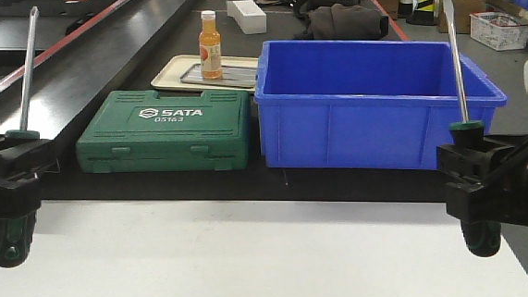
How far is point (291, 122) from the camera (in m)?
0.900
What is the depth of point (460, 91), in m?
0.374
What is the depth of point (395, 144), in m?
0.910
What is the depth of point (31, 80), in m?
0.371
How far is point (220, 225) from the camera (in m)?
0.864
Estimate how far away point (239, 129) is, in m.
0.962
